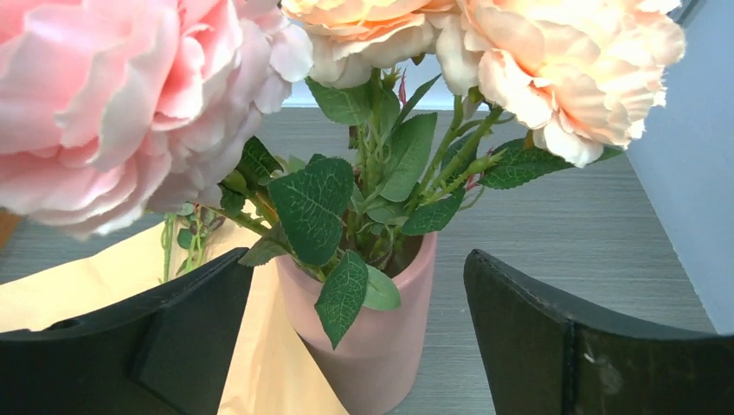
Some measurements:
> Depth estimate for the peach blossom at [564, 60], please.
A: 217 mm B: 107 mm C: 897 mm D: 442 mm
B
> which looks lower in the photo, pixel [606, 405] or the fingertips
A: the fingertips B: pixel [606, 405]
B
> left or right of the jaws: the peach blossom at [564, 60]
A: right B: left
A
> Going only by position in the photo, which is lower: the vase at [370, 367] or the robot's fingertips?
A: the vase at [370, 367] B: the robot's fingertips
A
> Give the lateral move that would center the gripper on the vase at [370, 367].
right: 8 mm
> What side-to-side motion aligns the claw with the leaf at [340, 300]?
left: 7 mm
